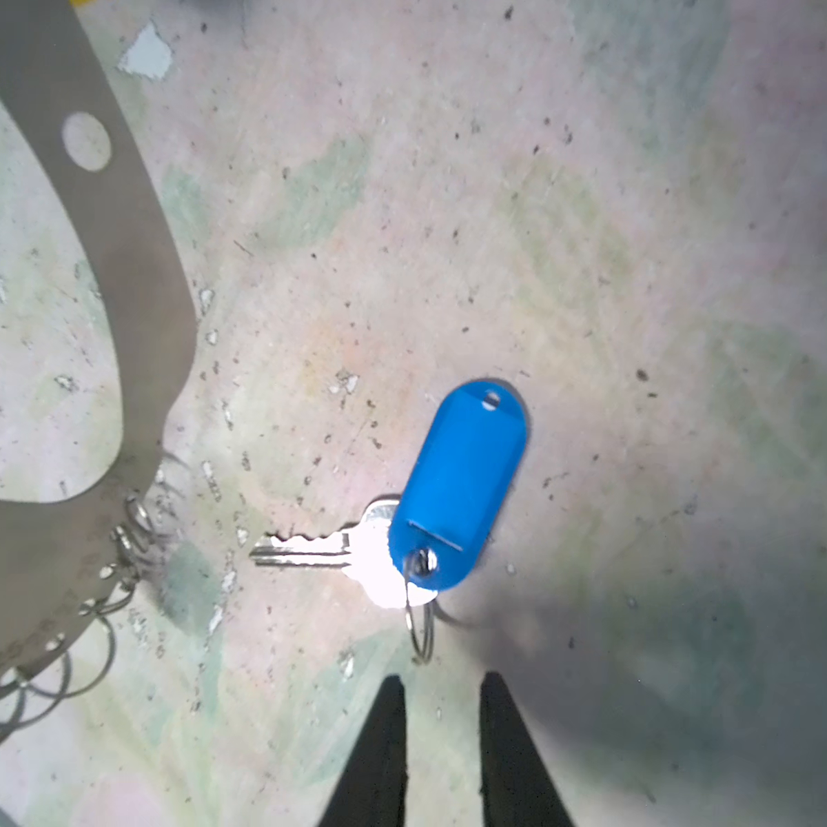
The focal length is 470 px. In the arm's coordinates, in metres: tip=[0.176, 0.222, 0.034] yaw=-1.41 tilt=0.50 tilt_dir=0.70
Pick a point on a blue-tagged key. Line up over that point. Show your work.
Blue-tagged key: pixel (473, 449)
Going straight down, the gripper lands at: (431, 699)
Error right in the picture ≈ 0.006 m
Error up in the picture ≈ 0.047 m
Picture right, in the arm's axes = (cos(yaw), sin(yaw)) = (cos(-1.41), sin(-1.41)) = (0.160, -0.987)
Picture up, in the arm's axes = (-sin(yaw), cos(yaw)) = (0.987, 0.160)
Move = error right * picture right + error up * picture up = 0.006 * (0.160, -0.987) + 0.047 * (0.987, 0.160) = (0.047, 0.002) m
New position = tip + move = (0.176, 0.222) + (0.047, 0.002) = (0.223, 0.224) m
Distance to move = sqrt(0.047^2 + 0.002^2) = 0.047 m
Already lined up (within 0.02 m)? 0.047 >= 0.02, so no
